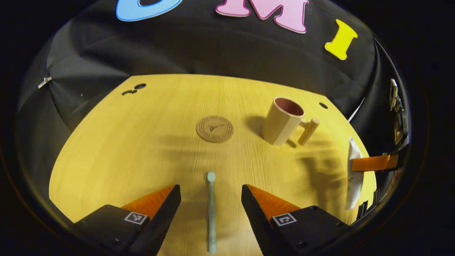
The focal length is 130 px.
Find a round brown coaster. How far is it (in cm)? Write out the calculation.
Pixel: (214, 126)
Edge pixels: (196, 128), (233, 128)
Apparent span = 233 − 196 = 37 px
Actual span ≈ 9.2 cm
Depth = focal length × actual span / apparent span = 130 × 9.2 / 37 = 32.3 cm
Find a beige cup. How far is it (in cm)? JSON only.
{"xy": [285, 114], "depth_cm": 23.1}
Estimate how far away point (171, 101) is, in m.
0.40
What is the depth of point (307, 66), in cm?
41.7
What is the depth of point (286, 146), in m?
0.30
